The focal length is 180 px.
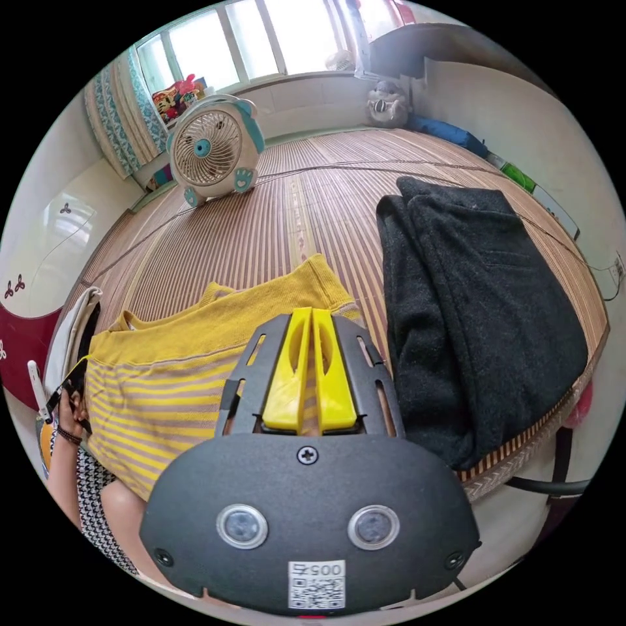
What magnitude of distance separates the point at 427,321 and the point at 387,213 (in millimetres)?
186

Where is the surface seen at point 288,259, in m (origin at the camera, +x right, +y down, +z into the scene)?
(-0.042, -0.086, 0.270)

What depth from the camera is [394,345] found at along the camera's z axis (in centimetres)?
17.5

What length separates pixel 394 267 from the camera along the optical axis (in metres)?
0.205

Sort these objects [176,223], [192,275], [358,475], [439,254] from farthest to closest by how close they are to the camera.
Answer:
1. [176,223]
2. [192,275]
3. [439,254]
4. [358,475]

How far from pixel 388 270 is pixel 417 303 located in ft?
0.197

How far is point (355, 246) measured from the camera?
0.844ft

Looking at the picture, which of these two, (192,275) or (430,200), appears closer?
(430,200)

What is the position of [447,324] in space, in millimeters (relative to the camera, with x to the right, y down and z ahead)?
(128, 8, 151)

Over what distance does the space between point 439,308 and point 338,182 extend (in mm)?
375

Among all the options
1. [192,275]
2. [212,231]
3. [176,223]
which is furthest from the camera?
[176,223]

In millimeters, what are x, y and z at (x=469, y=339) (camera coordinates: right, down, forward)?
(138, 21, 129)

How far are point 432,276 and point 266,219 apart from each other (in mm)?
323

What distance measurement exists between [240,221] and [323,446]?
43.7 cm

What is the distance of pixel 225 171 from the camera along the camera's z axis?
0.390 m

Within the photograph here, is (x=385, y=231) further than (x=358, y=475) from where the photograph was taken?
Yes

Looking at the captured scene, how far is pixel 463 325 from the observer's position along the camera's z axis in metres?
0.137

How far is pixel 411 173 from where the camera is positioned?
1.186ft

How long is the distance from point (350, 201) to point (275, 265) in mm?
204

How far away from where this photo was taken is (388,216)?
24.4cm

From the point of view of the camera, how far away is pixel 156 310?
276 millimetres

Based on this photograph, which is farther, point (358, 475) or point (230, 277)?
point (230, 277)

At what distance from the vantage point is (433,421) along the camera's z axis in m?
0.123
